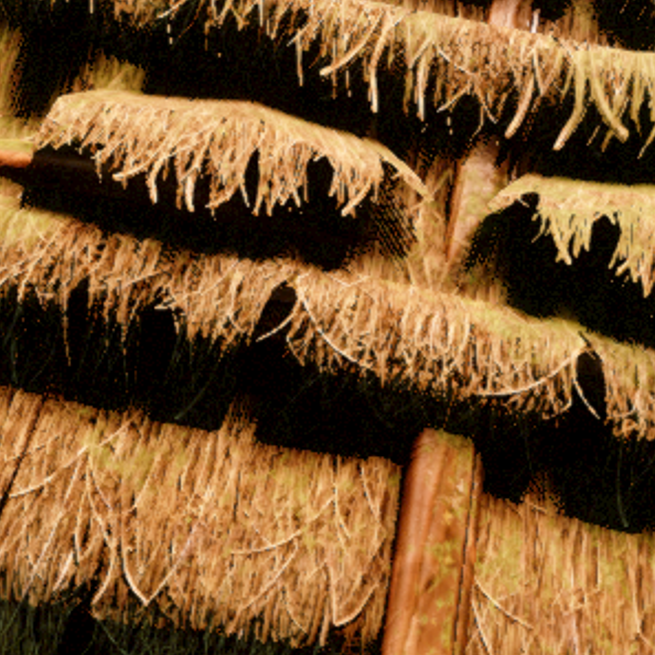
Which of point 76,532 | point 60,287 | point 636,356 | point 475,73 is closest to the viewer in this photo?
point 76,532

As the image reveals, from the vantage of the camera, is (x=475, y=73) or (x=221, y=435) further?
(x=475, y=73)

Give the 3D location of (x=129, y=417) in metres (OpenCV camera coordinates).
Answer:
(-0.58, 0.27, 1.97)

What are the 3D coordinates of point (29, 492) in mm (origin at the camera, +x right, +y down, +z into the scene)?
(-820, 455, 1801)

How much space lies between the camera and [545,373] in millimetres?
2017

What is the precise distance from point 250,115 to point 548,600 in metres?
1.64

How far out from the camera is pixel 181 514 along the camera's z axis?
1.83 metres

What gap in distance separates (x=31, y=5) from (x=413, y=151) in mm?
1394

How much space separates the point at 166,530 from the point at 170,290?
2.19ft

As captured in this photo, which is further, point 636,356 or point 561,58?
point 561,58

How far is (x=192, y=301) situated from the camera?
6.45 ft

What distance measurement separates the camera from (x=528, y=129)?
248 centimetres

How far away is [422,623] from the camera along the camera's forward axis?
5.57 ft

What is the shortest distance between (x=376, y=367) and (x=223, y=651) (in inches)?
34.3

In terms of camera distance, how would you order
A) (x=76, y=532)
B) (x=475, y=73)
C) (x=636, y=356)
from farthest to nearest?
(x=475, y=73)
(x=636, y=356)
(x=76, y=532)

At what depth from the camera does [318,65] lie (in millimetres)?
2533

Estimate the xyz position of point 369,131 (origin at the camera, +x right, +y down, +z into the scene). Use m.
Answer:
(0.12, -0.63, 2.55)

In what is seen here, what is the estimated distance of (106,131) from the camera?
210 centimetres

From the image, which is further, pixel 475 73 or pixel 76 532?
pixel 475 73

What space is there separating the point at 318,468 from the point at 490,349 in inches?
22.4

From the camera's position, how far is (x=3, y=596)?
172cm

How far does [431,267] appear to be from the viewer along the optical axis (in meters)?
2.27

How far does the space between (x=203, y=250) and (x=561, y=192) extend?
1.10m
